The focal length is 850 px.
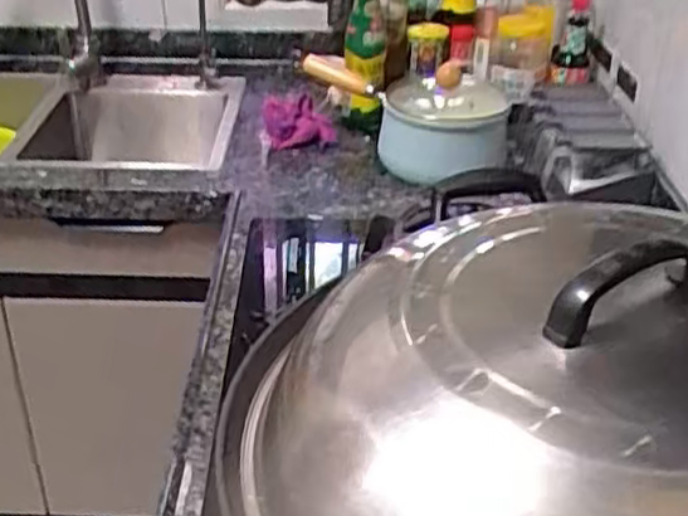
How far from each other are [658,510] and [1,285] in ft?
3.850

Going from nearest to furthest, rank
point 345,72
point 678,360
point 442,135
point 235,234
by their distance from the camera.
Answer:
point 678,360, point 235,234, point 442,135, point 345,72

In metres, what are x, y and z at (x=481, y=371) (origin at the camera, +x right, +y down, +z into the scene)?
(0.069, 0.058, 0.436)

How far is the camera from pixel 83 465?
5.132ft

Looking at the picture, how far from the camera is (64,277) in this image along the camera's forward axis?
1.315m

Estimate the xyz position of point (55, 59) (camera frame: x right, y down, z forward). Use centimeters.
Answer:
(-52.5, -36.2, 153.0)

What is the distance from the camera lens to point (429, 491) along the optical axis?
44.1 cm

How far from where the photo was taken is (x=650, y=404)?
1.353 ft

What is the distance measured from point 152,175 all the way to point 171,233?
9.9 cm

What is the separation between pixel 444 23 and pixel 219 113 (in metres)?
0.448

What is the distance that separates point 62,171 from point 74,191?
0.038 m

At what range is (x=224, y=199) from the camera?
1205 millimetres

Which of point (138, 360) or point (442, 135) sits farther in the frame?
point (138, 360)

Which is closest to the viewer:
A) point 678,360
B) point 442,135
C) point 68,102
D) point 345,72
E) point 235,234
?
point 678,360

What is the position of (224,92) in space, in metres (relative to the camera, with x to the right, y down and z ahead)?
(-0.219, -0.304, 1.553)

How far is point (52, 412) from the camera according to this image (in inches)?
59.09

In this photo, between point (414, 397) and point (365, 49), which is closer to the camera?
point (414, 397)

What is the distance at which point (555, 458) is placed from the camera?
39.2cm

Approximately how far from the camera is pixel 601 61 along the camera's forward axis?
151.4cm

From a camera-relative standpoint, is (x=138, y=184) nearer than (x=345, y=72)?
Yes

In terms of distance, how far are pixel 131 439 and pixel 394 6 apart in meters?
0.957

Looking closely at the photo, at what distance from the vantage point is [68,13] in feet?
5.047

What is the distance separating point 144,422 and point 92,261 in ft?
1.190
